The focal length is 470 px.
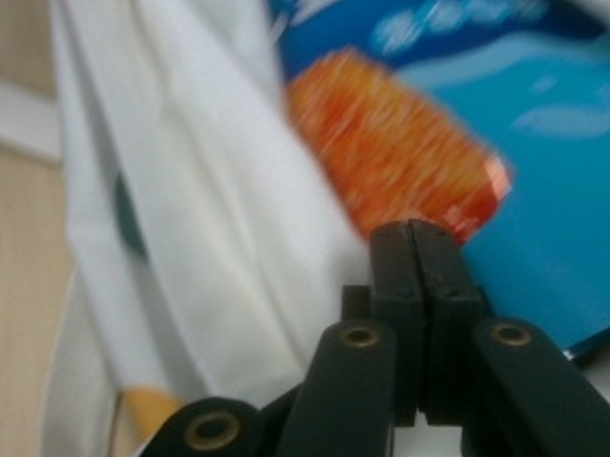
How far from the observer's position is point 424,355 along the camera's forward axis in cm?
7.7

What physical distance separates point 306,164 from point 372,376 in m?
0.063

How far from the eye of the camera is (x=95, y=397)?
0.186m

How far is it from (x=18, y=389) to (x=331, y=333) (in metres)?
0.169

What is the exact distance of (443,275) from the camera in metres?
0.078

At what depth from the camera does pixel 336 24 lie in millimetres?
149

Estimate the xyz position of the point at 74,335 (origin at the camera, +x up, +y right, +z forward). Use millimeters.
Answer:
(-42, -90, 196)

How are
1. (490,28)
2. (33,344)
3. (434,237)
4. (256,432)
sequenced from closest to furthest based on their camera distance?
(256,432)
(434,237)
(490,28)
(33,344)

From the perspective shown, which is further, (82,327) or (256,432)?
(82,327)

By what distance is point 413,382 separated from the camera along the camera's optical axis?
7.6 cm

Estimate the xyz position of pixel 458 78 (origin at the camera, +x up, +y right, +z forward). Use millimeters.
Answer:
(44, 45, 132)

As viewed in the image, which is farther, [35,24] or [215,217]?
[35,24]

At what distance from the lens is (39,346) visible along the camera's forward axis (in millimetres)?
196

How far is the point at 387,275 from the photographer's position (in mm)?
81

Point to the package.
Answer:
(606, 185)

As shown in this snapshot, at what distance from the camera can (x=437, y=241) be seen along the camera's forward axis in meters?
0.089

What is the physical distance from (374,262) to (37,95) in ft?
0.745

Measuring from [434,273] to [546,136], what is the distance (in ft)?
0.220
